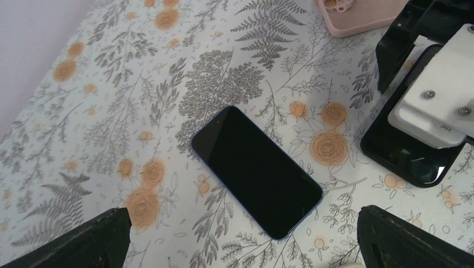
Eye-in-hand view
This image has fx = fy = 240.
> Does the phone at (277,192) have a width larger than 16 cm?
no
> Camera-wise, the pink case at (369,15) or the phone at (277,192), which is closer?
I'd say the phone.
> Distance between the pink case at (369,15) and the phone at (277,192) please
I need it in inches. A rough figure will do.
Estimated: 10 in.
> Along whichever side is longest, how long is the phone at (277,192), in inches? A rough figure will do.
It comes to about 6 in.
